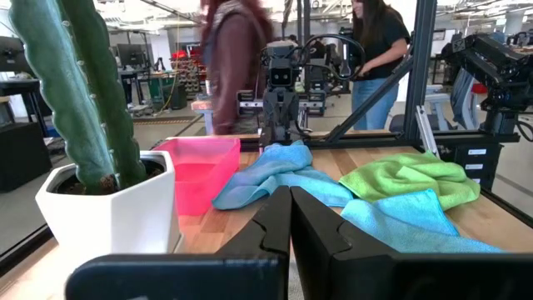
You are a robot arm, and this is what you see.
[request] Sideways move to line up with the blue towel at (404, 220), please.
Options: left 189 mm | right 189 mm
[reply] right 189 mm
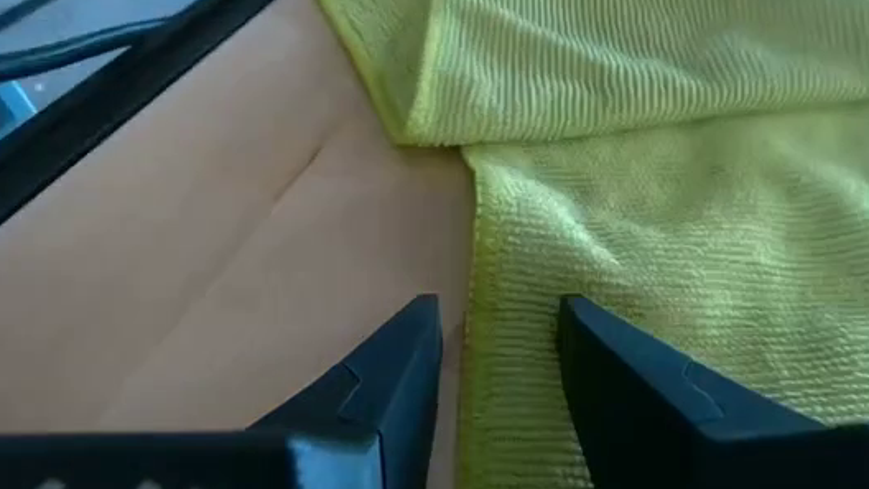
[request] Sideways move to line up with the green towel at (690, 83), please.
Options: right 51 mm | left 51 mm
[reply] right 51 mm
